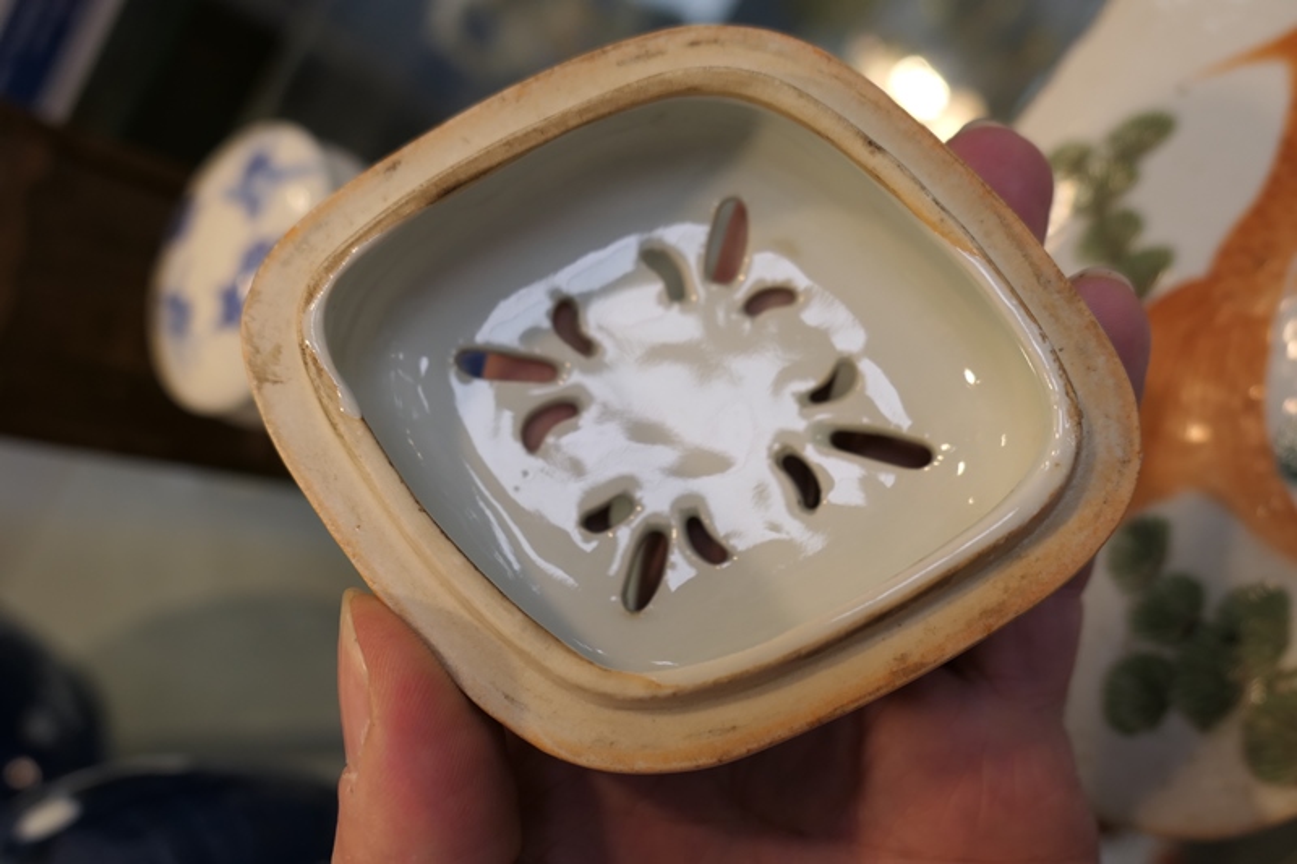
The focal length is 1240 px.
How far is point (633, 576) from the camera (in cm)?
16.6
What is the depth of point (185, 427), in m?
0.309
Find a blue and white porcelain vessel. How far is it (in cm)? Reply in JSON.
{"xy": [231, 258], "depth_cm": 26.5}
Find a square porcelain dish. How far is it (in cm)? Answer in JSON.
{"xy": [691, 397], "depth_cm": 17.2}
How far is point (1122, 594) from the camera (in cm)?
20.8
